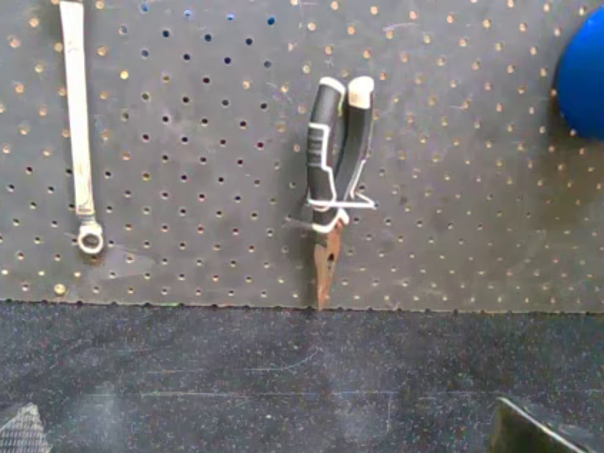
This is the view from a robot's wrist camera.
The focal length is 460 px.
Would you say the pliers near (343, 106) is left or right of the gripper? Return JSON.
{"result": "right"}
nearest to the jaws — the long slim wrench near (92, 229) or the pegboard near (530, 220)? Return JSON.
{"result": "long slim wrench"}
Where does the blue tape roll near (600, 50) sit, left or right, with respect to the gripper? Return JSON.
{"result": "right"}
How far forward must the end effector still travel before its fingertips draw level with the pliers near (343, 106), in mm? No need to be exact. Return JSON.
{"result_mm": 256}
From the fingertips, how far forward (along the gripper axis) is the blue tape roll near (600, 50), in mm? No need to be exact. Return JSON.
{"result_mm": 258}
